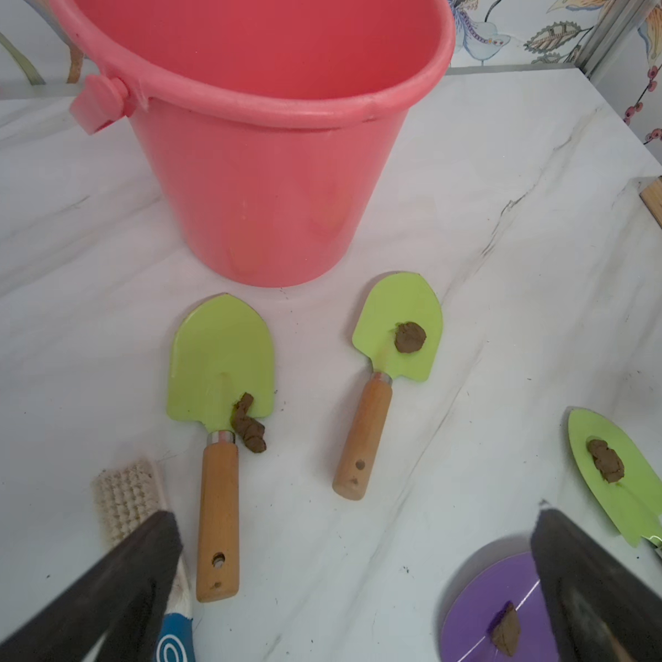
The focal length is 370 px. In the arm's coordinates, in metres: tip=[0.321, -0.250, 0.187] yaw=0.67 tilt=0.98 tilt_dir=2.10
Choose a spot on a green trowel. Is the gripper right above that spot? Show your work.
Green trowel: pixel (633, 500)
Going straight down, the gripper lands at: (303, 536)
Offset right in the image ≈ 0.261 m
Offset up in the image ≈ 0.025 m
Image right, in the arm's axes = (cos(yaw), sin(yaw)) = (cos(0.67), sin(0.67)) = (0.784, 0.621)
Image up, in the arm's axes = (-sin(yaw), cos(yaw)) = (-0.621, 0.784)
Move = offset right * image right + offset up * image up = 0.261 * (0.784, 0.621) + 0.025 * (-0.621, 0.784) = (0.189, 0.182) m
Goal = tip + move = (0.321, -0.250) + (0.189, 0.182) = (0.510, -0.068) m
Distance to move = sqrt(0.189^2 + 0.182^2) = 0.262 m
Lined up (within 0.02 m)? 0.262 >= 0.02, so no
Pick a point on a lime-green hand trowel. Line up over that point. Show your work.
Lime-green hand trowel: pixel (221, 346)
Going straight down, the gripper lands at: (303, 536)
Offset right in the image ≈ -0.071 m
Offset up in the image ≈ 0.120 m
Image right, in the arm's axes = (cos(yaw), sin(yaw)) = (cos(0.67), sin(0.67)) = (0.784, 0.621)
Image up, in the arm's axes = (-sin(yaw), cos(yaw)) = (-0.621, 0.784)
Move = offset right * image right + offset up * image up = -0.071 * (0.784, 0.621) + 0.120 * (-0.621, 0.784) = (-0.130, 0.050) m
Goal = tip + move = (0.321, -0.250) + (-0.130, 0.050) = (0.191, -0.200) m
Distance to move = sqrt((-0.130)^2 + 0.050^2) = 0.139 m
Lined up before moving (within 0.02 m)? 0.139 >= 0.02, so no
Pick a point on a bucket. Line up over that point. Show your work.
Bucket: pixel (247, 150)
Going straight down, the gripper lands at: (303, 536)
Offset right in the image ≈ -0.048 m
Offset up in the image ≈ 0.147 m
Image right, in the arm's axes = (cos(yaw), sin(yaw)) = (cos(0.67), sin(0.67)) = (0.784, 0.621)
Image up, in the arm's axes = (-sin(yaw), cos(yaw)) = (-0.621, 0.784)
Move = offset right * image right + offset up * image up = -0.048 * (0.784, 0.621) + 0.147 * (-0.621, 0.784) = (-0.129, 0.085) m
Goal = tip + move = (0.321, -0.250) + (-0.129, 0.085) = (0.192, -0.165) m
Distance to move = sqrt((-0.129)^2 + 0.085^2) = 0.154 m
Lined up before moving (within 0.02 m)? 0.154 >= 0.02, so no
